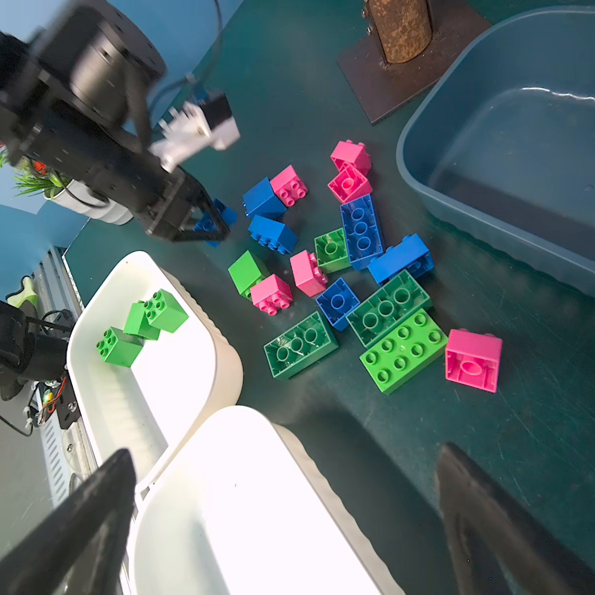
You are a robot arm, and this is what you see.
Which way should the blue brick seen at (409,255) slide to reach the farther side edge of the photo, left or right?
A. right B. left
B. left
Swinging the camera right or left would put the blue brick seen at (409,255) farther from the centre of view. Which is it?
A. right B. left
B. left
